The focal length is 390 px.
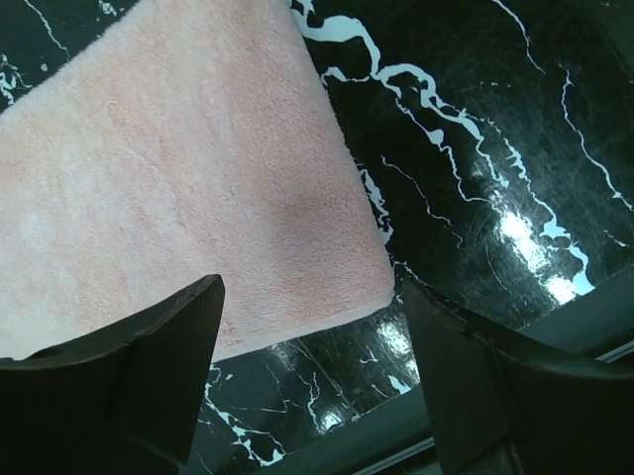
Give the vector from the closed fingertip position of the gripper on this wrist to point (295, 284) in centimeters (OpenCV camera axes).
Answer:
(-0.9, 0.2, 4.1)

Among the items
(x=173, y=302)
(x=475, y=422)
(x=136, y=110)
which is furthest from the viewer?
(x=136, y=110)

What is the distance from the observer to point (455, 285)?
0.645 ft

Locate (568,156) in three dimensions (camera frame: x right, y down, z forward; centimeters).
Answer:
(11.1, -3.8, 17.1)

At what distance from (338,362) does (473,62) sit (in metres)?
0.170

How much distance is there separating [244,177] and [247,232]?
0.027 m

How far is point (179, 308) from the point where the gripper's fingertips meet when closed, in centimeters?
5.6

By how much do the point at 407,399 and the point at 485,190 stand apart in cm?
12.3

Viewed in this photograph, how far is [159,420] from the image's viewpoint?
92 mm

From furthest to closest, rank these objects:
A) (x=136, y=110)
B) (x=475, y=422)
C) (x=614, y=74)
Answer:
(x=136, y=110), (x=614, y=74), (x=475, y=422)

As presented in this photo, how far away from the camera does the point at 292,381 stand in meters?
0.236

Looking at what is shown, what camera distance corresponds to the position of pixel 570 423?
0.055m

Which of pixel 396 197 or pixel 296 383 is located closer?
pixel 396 197

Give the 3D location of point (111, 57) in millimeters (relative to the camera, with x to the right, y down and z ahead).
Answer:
(-101, -90, 187)

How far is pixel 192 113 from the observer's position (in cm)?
18.6

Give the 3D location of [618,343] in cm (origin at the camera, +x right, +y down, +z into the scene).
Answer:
(14.5, 5.0, 18.5)

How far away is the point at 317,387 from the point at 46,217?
194 mm

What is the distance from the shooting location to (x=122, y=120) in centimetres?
20.1

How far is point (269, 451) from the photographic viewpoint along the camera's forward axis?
25.2 cm

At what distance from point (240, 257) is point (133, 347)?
0.118 m

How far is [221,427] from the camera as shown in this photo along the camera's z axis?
26.0cm

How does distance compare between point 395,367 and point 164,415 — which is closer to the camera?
point 164,415

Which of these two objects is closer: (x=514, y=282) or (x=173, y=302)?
(x=173, y=302)

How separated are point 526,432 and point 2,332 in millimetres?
319

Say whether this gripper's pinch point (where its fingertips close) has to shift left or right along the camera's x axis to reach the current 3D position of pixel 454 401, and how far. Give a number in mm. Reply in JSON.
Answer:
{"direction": "right", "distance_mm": 37}

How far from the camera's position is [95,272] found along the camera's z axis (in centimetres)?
22.7

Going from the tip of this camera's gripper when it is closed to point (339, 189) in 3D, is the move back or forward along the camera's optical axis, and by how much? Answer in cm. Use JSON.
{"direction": "forward", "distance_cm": 3.1}
